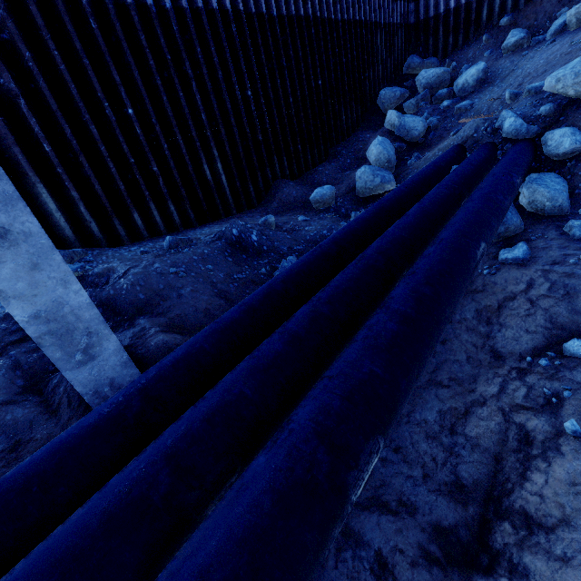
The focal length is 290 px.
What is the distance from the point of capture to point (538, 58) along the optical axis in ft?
34.4

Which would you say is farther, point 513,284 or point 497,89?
point 497,89

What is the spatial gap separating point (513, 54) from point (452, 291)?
50.7 ft

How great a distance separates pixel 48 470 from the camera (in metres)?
2.18

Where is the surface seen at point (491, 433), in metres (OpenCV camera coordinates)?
(2.48, 1.77, 3.59)

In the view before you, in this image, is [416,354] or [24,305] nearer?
[416,354]

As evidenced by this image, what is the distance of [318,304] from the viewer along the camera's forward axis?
3.21 meters

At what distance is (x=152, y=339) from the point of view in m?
4.14

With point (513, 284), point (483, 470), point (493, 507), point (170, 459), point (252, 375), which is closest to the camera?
point (170, 459)

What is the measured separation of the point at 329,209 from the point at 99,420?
8315 millimetres

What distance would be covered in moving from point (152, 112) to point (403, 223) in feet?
22.4

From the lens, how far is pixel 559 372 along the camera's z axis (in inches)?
144

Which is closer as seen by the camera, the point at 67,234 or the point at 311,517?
the point at 311,517

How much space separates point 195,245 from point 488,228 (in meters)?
5.38

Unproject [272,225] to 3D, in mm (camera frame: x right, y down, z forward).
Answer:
(-481, -1763, 7891)

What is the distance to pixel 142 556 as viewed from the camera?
1.73 meters

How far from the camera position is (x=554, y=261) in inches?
194

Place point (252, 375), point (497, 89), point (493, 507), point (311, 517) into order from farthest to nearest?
point (497, 89) → point (493, 507) → point (252, 375) → point (311, 517)

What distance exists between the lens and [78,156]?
637 cm

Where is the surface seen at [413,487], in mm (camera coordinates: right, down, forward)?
(1439, 2299, 3398)

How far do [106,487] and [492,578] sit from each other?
360 centimetres

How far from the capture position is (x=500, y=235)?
19.3 ft

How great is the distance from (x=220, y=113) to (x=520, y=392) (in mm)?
9843
